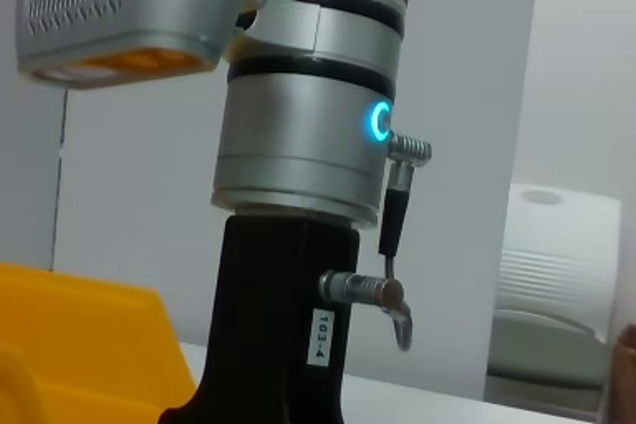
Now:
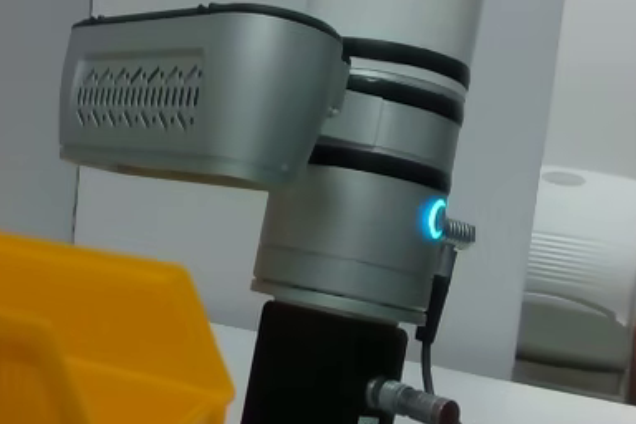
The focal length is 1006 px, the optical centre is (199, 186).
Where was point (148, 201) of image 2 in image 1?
[125, 224]
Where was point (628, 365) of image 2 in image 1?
[607, 382]
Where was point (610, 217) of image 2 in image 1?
[587, 235]
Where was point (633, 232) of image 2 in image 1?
[610, 250]
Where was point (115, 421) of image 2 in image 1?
out of view
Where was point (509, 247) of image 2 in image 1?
[478, 268]
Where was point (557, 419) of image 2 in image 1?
out of view
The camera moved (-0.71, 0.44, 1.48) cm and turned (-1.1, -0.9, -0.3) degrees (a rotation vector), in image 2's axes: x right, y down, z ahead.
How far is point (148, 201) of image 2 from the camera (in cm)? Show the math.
Same point in image 1: (125, 224)
Lens distortion: small
With the camera's turn undone = (125, 224) rotated by (1.1, 0.9, 0.3) degrees = (141, 204)
Parallax in x = 141 - 148 = -7 px, too small to triangulate
Estimated depth ≈ 91.2 cm
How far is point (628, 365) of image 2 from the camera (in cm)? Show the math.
Same point in image 1: (607, 382)
Lens distortion: small
With the camera's turn undone = (607, 382) rotated by (1.1, 0.9, 0.3) degrees = (623, 365)
Parallax in x = 623 - 628 = -5 px, too small to triangulate
Estimated depth ≈ 251.5 cm
